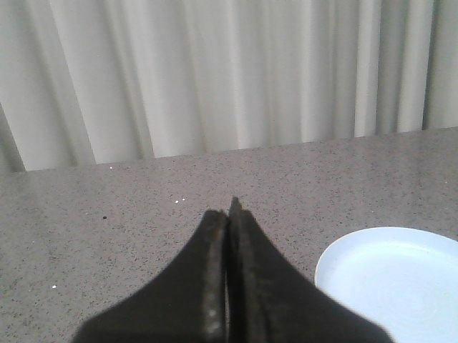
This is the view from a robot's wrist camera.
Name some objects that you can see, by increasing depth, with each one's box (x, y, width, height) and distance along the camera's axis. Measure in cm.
1. white round plate: [315, 227, 143, 116]; 37.5 cm
2. white curtain: [0, 0, 458, 172]; 68.2 cm

